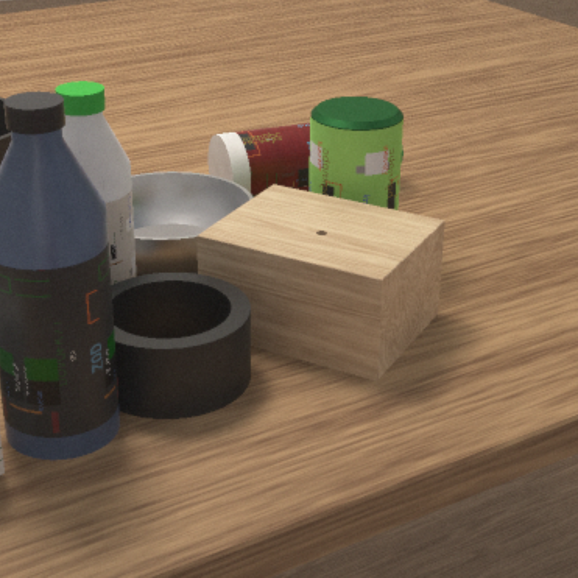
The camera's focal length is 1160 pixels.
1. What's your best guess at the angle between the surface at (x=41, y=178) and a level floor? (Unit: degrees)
63
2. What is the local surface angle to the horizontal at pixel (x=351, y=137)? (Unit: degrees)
89
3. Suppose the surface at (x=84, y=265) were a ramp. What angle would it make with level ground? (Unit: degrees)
90
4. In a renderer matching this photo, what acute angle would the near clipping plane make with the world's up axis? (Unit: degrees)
27
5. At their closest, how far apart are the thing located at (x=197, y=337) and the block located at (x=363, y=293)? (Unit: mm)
7
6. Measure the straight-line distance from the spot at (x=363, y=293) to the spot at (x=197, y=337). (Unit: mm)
106
